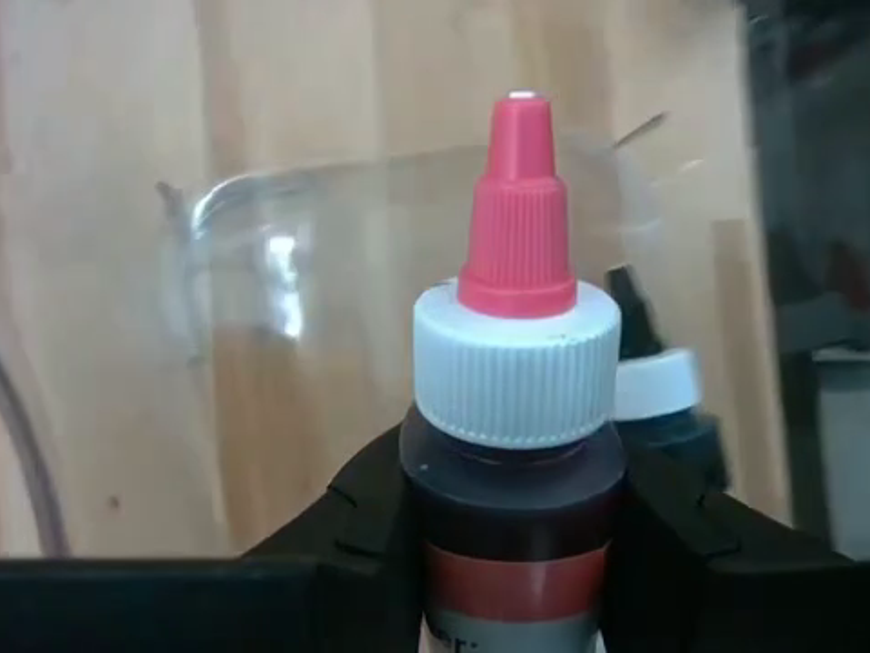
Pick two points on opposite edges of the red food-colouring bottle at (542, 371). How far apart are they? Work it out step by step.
Physical span: about 2.6 cm
Edges: (415, 371), (615, 371)
Span in pixels = 615 - 415 = 200 px
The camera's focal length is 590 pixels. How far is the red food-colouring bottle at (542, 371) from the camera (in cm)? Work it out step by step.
Distance from the camera = focal length * physical span / span in pixels = 590 * 2.6 / 200 = 7.7 cm
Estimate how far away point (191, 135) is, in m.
0.133
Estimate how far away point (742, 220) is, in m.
0.192
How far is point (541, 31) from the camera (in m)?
0.168
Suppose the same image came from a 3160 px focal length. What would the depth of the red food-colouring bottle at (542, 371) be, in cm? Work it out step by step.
Distance from the camera = focal length * physical span / span in pixels = 3160 * 2.6 / 200 = 41.1 cm
